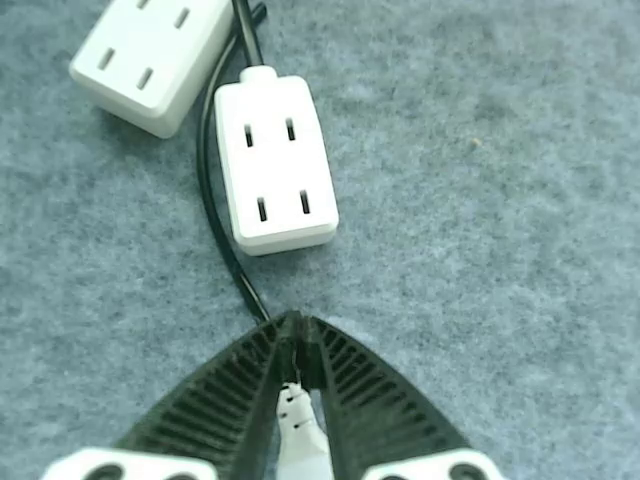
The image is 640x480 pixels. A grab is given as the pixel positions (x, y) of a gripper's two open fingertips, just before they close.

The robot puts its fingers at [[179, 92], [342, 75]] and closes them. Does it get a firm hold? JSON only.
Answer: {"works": false, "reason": "blocked"}

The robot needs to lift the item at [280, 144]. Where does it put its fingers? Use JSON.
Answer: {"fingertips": [[190, 178], [355, 150]]}

